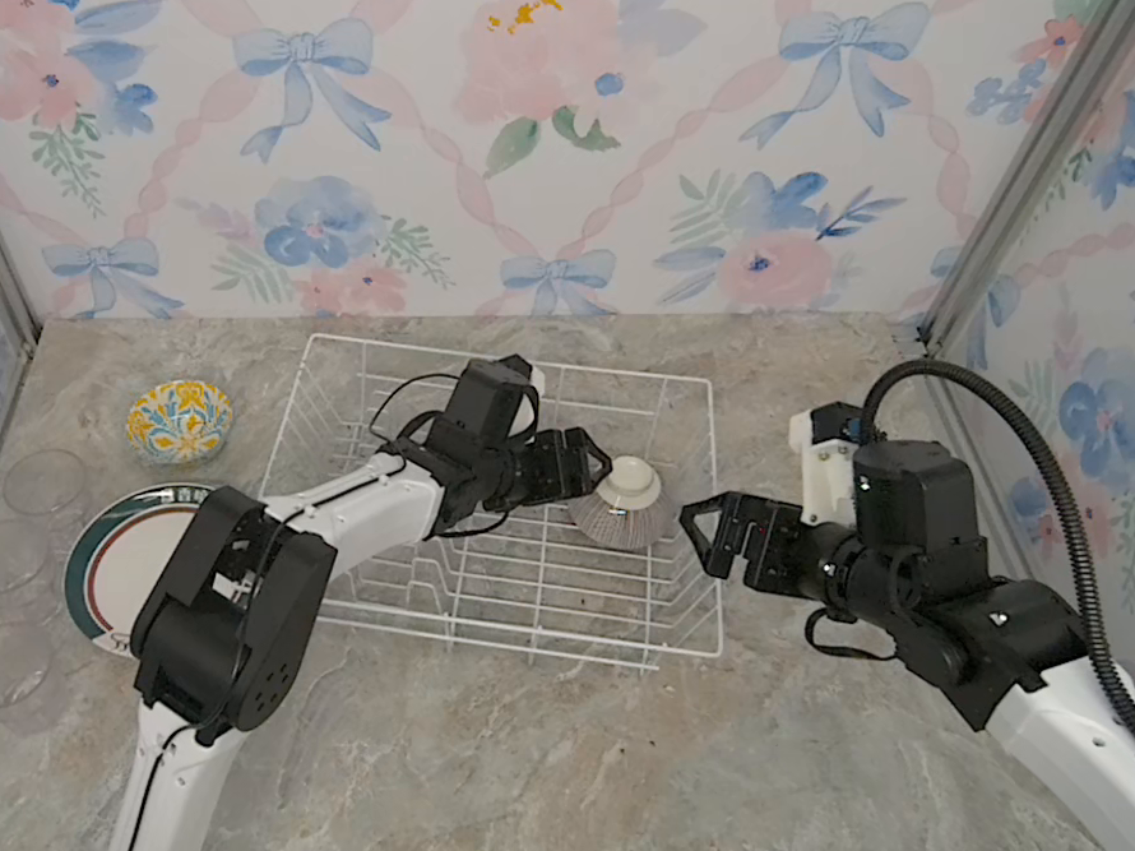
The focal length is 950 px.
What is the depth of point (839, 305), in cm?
123.6
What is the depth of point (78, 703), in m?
0.918
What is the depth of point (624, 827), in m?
0.846
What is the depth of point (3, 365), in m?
1.225
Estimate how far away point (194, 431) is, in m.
1.110
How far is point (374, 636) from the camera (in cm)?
95.9
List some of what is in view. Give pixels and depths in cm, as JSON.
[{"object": "clear glass", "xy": [42, 484], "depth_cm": 106.3}, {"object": "clear glass", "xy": [492, 632], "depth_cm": 87.2}]
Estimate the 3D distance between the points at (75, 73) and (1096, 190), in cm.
106.3
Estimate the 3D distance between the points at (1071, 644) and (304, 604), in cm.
43.2
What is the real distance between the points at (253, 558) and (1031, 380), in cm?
93.3
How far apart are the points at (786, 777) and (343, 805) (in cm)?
40.6
